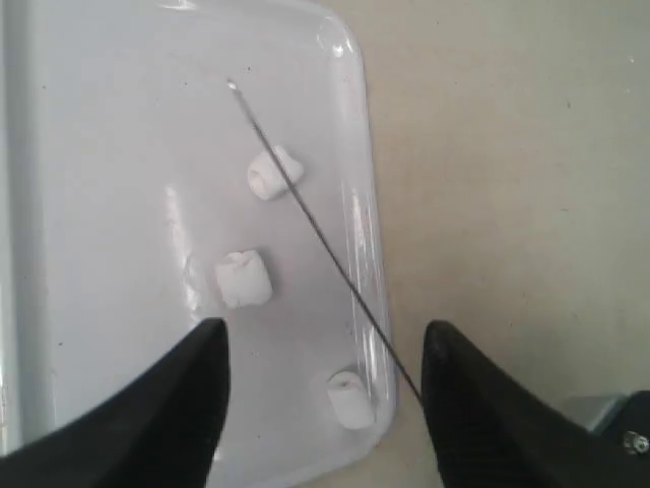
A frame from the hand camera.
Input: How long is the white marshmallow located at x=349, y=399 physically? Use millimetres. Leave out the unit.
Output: 33
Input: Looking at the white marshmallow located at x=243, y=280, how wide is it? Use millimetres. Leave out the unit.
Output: 27
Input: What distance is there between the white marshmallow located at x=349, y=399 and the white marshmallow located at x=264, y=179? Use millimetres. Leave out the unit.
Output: 132
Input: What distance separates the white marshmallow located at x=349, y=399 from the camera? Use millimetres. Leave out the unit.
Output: 284
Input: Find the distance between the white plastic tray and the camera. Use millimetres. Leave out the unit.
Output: 234
